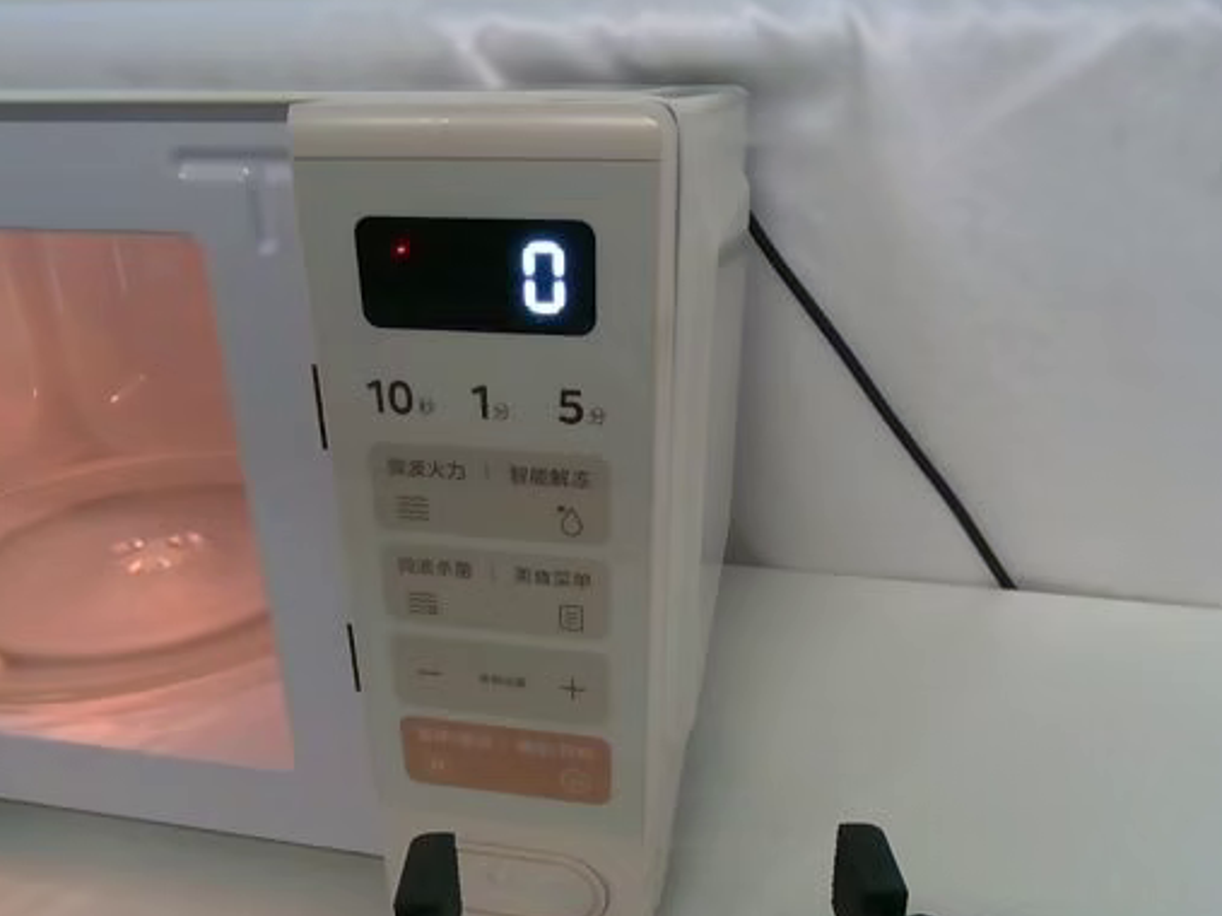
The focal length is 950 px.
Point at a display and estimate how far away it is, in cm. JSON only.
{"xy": [478, 276], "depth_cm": 20.1}
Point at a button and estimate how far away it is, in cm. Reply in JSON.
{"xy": [533, 888], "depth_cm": 28.0}
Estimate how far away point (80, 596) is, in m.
0.421
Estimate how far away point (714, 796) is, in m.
0.380
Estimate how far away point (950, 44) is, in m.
0.414
